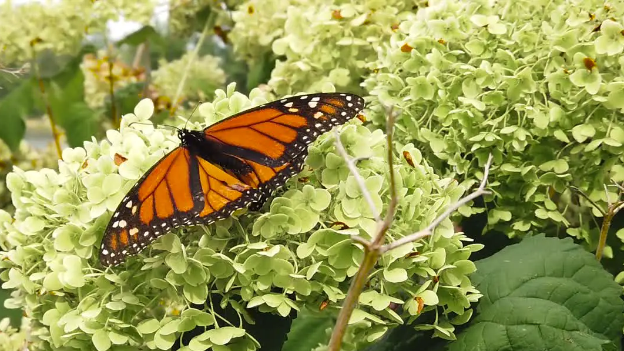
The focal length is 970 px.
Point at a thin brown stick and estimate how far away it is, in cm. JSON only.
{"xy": [369, 264], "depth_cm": 26.0}
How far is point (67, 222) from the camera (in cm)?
36.7
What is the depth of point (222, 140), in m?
0.36
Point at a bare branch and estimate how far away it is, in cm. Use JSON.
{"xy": [392, 185], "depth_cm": 25.4}
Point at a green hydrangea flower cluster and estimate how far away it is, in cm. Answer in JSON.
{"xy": [221, 249], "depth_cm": 34.3}
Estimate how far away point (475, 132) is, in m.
0.40
